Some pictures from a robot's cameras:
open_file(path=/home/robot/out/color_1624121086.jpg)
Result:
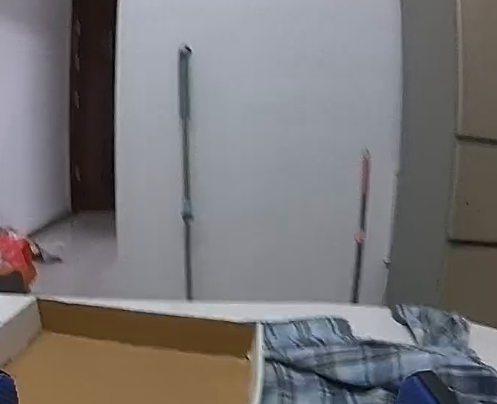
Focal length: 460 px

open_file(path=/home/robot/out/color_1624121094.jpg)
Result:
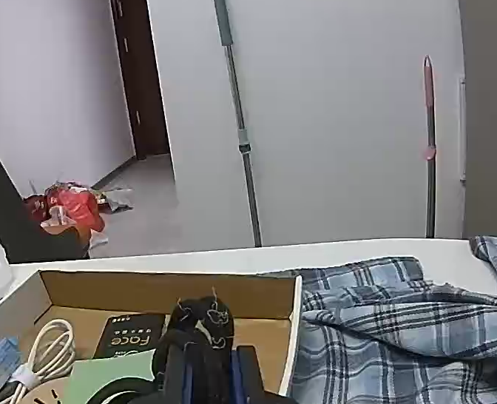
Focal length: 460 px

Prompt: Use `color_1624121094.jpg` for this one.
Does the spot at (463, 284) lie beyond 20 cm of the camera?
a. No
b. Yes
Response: b

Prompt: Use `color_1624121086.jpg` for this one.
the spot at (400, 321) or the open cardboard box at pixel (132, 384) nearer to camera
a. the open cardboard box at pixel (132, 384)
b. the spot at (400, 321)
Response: a

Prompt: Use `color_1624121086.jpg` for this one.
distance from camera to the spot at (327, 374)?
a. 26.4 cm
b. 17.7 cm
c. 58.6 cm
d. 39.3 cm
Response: d

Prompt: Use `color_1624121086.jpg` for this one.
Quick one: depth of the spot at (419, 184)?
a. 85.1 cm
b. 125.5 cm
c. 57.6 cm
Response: b

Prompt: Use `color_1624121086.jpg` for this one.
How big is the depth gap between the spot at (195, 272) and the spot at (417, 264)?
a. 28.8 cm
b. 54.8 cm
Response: a

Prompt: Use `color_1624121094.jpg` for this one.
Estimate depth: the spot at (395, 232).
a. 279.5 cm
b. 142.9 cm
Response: b

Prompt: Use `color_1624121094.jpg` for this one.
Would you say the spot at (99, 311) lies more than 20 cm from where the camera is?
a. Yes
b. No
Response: a

